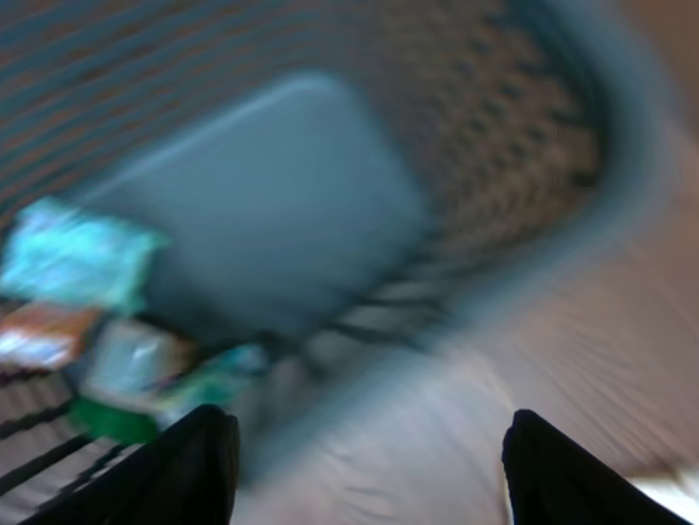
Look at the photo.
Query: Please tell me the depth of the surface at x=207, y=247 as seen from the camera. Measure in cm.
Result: Approximately 44.1 cm.
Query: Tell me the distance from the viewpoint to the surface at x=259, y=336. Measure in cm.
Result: Approximately 43.3 cm.
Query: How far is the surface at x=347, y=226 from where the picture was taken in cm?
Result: Approximately 45.8 cm.
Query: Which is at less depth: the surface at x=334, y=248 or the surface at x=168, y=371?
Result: The surface at x=168, y=371.
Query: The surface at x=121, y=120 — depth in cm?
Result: Approximately 38.8 cm.
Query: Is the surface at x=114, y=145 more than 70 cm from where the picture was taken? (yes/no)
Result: No.
